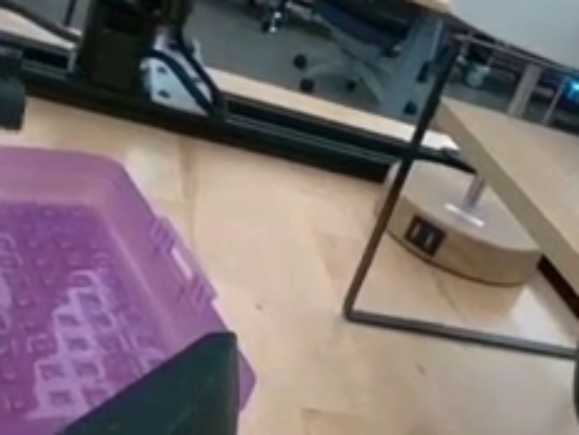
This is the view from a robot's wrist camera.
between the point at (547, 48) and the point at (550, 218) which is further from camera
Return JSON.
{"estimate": "point at (547, 48)"}
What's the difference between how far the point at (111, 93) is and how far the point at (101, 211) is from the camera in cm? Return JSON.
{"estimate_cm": 13.8}
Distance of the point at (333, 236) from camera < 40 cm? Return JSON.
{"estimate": false}
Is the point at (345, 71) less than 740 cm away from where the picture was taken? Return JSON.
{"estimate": true}
